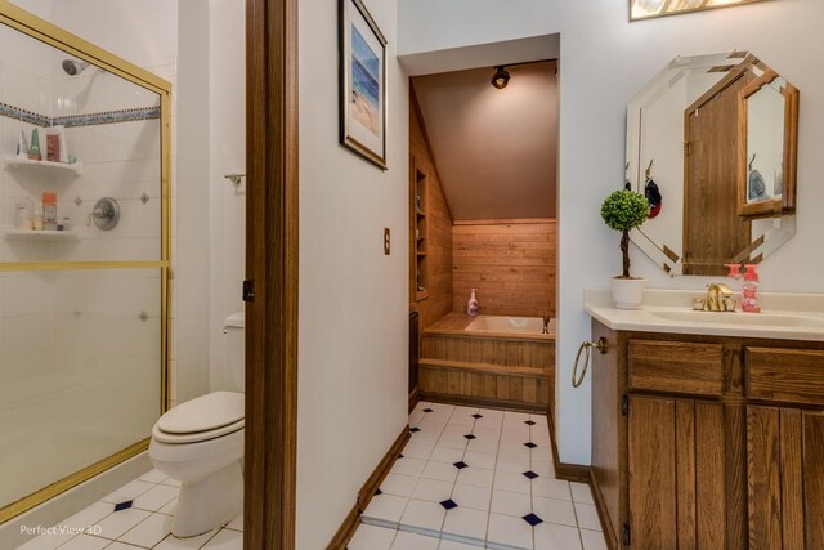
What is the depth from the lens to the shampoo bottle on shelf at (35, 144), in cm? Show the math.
Edge pixels: (33, 128), (37, 160)
True size parallel to the image plane ≈ 16.1 cm
Size in pixels = √((37 − 33)² + (160 − 128)²) = 32 px
Focal length ≈ 360 px
Depth = focal length × true size ÷ size in pixels = 360 × 16.1 ÷ 32 = 181.1 cm
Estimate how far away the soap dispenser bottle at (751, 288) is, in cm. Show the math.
Edge pixels: (750, 264), (750, 312)
True size parallel to the image plane ≈ 20.8 cm
Size in pixels = 312 − 264 = 48 px
Depth = focal length × true size ÷ size in pixels = 360 × 20.8 ÷ 48 = 156.0 cm
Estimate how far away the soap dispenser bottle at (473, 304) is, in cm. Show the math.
Edge pixels: (474, 288), (472, 316)
True size parallel to the image plane ≈ 30.7 cm
Size in pixels = √((474 − 472)² + (316 − 288)²) = 28 px
Depth = focal length × true size ÷ size in pixels = 360 × 30.7 ÷ 28 = 394.7 cm
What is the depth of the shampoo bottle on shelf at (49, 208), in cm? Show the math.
Edge pixels: (49, 191), (50, 230)
True size parallel to the image plane ≈ 19.7 cm
Size in pixels = √((50 − 49)² + (230 − 191)²) = 39 px
Depth = focal length × true size ÷ size in pixels = 360 × 19.7 ÷ 39 = 181.8 cm
